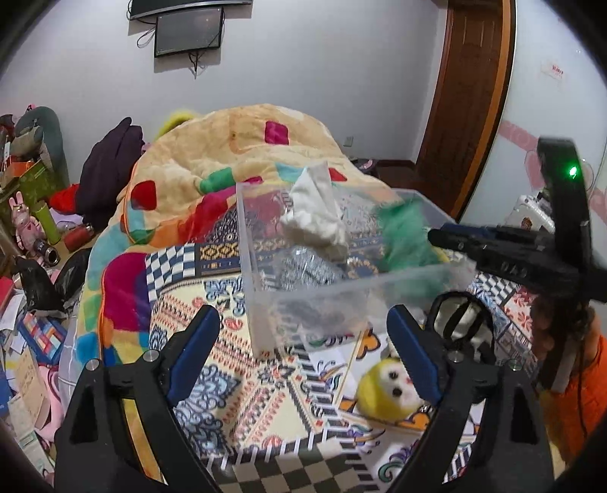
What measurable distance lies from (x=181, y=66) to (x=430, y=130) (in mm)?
2167

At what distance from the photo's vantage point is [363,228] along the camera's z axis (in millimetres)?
371

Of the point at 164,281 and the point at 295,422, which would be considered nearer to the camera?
the point at 295,422

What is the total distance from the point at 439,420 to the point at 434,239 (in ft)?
0.58

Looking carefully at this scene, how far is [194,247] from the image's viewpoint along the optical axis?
0.27 m

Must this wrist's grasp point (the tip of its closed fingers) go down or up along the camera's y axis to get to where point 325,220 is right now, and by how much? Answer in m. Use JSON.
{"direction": "up", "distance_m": 0.059}

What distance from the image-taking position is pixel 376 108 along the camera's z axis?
5.531 ft

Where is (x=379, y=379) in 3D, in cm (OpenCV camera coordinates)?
(5.1, 9.1, 13.3)

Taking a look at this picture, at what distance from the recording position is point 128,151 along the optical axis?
1.906 feet

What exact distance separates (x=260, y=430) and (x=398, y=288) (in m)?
0.15

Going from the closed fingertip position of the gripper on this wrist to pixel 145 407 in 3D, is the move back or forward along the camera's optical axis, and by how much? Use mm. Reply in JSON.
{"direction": "back", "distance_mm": 88}

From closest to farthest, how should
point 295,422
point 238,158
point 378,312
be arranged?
point 295,422, point 378,312, point 238,158

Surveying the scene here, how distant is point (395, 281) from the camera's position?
0.514ft

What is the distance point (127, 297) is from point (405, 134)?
2438 mm

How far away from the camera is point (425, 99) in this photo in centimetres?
174.6

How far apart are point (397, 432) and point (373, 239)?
257 mm

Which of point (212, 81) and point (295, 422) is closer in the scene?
point (295, 422)

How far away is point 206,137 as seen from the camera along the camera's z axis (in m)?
0.63

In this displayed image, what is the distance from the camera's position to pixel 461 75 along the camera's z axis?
1.26m

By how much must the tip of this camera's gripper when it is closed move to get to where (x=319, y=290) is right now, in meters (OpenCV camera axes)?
(0.009, -0.007, 0.009)

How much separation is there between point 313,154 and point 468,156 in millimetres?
1655

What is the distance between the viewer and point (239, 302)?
0.696 ft

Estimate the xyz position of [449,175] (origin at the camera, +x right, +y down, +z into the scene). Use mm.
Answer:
(1344, -642, 1794)

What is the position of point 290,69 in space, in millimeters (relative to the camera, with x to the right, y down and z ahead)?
(-97, -1174, 1240)

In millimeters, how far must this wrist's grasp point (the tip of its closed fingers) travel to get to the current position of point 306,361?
73

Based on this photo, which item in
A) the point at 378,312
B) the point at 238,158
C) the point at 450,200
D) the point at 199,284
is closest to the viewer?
the point at 378,312
